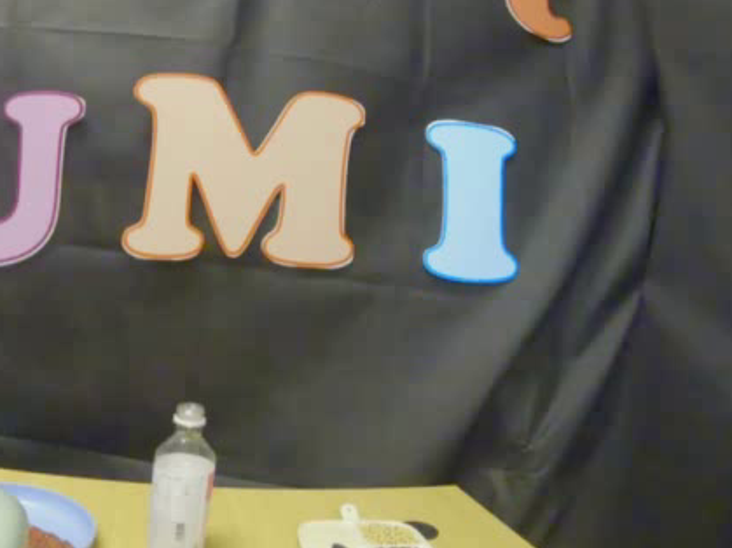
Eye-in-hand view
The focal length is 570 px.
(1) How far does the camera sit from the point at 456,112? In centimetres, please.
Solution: I'd estimate 101.4 centimetres.
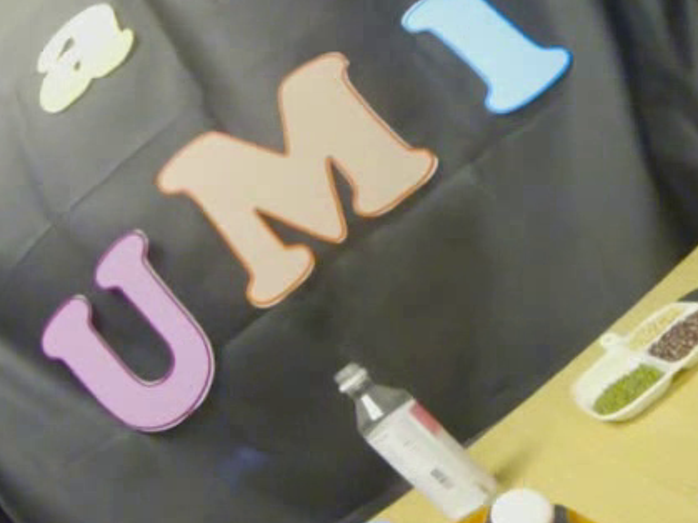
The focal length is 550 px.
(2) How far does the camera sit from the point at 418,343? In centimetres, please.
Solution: I'd estimate 82.1 centimetres.
